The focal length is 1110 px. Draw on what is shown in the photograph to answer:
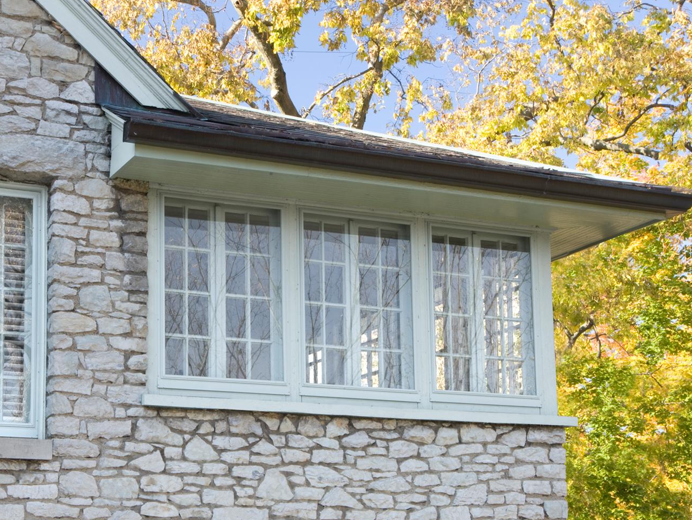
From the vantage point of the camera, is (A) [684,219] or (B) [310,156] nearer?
(B) [310,156]

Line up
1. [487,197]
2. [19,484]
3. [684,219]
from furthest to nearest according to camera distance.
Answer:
[684,219], [487,197], [19,484]

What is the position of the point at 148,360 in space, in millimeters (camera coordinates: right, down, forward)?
(-1368, 694, 7651)

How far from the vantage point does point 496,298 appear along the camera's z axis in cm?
906

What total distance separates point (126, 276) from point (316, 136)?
1.69 metres

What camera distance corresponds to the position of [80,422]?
728 centimetres

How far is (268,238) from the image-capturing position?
8.31 metres

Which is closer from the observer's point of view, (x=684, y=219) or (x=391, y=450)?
(x=391, y=450)

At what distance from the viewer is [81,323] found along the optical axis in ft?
24.4

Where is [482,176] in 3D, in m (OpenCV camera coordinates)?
(1.00, -0.61, 8.15)

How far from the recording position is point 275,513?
7.74 meters

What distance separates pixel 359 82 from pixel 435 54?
5.41 ft

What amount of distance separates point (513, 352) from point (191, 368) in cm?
274

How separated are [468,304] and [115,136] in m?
3.13

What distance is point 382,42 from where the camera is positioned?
18.9 metres

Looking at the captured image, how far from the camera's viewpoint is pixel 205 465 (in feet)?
24.9

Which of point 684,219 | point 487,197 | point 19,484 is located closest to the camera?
point 19,484

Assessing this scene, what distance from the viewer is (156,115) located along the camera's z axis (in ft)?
24.9

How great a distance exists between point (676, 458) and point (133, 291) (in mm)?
10025

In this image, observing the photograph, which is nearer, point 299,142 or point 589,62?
point 299,142

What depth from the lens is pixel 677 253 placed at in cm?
1627

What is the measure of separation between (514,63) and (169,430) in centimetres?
1193

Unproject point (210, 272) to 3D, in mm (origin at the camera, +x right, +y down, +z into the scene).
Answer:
(-986, 93, 8034)
